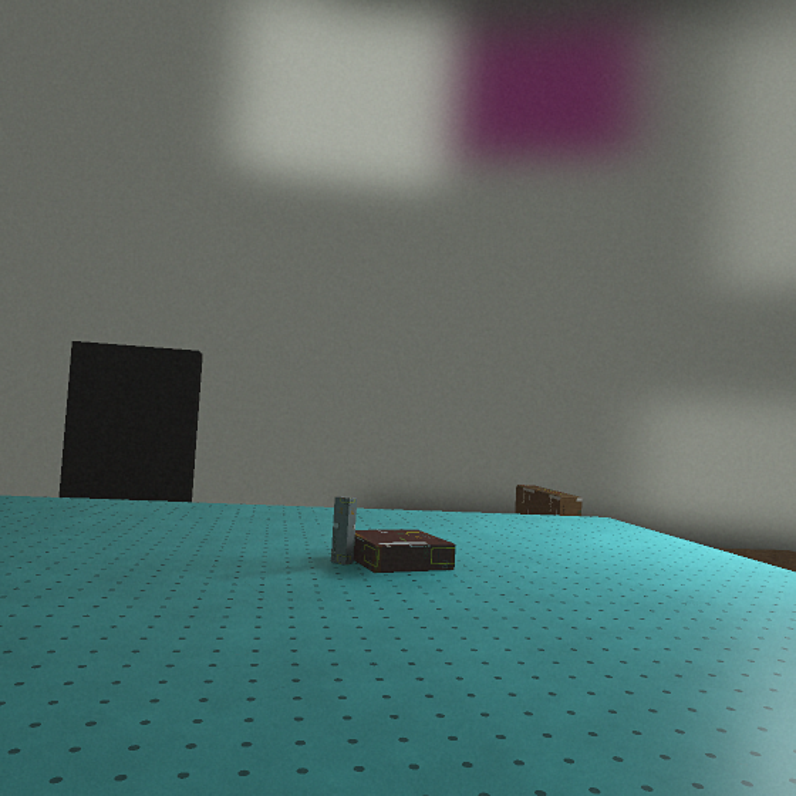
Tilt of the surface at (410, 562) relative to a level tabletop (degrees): 90
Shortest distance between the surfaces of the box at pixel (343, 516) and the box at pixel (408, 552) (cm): 0.5
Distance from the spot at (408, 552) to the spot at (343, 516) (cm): 6.4
